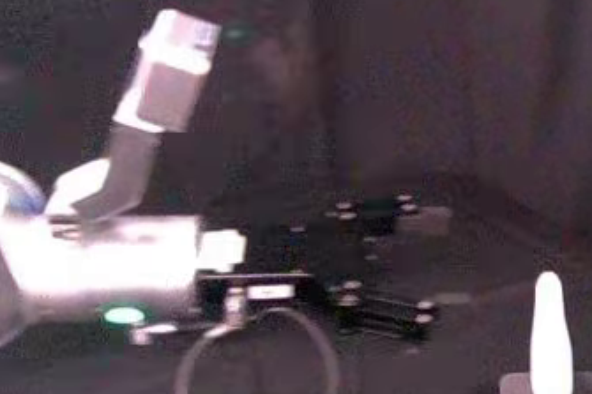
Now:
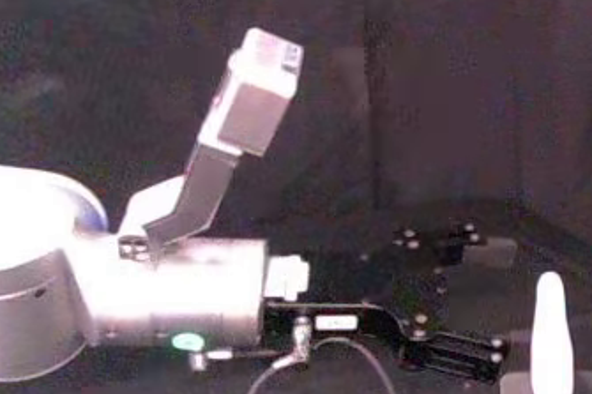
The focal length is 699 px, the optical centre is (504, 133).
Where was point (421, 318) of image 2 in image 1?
[351, 284]
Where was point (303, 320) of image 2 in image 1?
[236, 291]
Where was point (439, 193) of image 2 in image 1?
[395, 170]
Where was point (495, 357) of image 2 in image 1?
[423, 318]
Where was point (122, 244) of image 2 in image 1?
[52, 224]
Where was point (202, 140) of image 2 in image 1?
[119, 119]
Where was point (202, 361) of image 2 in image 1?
[144, 334]
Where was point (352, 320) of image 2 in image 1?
[285, 289]
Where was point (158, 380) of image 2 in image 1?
[106, 357]
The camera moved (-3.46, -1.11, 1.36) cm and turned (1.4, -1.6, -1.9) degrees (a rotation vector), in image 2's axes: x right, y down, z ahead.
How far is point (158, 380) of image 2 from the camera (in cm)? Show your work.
Match in image 1: (106, 357)
Lens distortion: small
Without the rotation = (106, 357) rotated by (-1.4, 1.6, 1.9) degrees = (121, 359)
Parallax in x = 121 - 158 = -37 px
Pixels from centre = 121 - 504 = -383 px
Depth = (focal length × move right - pixels from centre × move ahead) / parallax = (699 × (-3.46) - (-383) × 1.36) / (-37) = (-2418.54 - (-520.88)) / (-37) = -1897.66 / (-37) = 51.3 cm
